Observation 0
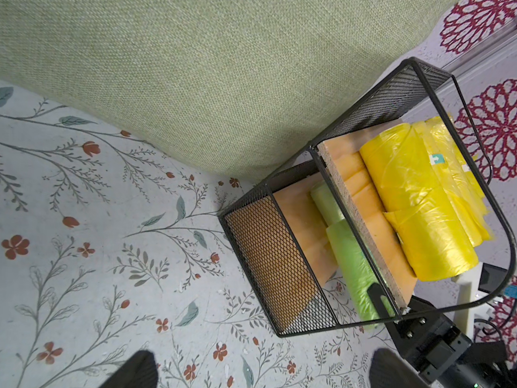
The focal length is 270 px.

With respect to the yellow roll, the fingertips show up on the left side of the frame.
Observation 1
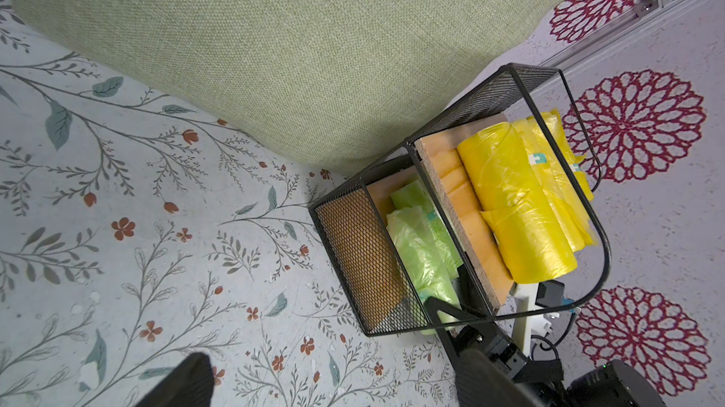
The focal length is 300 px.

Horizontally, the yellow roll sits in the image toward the right.
